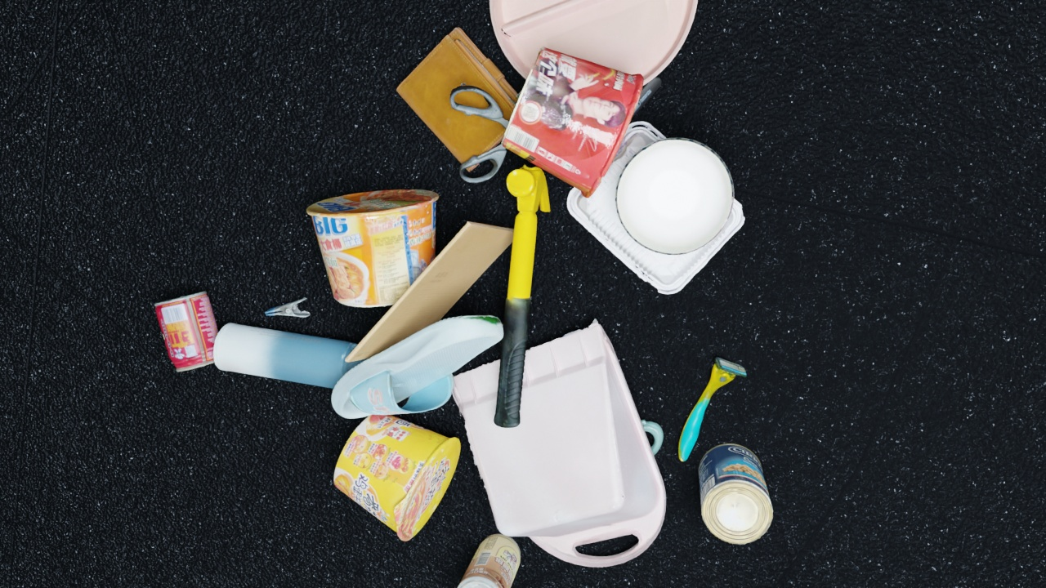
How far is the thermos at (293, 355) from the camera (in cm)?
96.2
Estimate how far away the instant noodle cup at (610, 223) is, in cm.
84.3
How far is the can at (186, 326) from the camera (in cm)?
98.8
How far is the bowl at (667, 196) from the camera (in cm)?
77.3
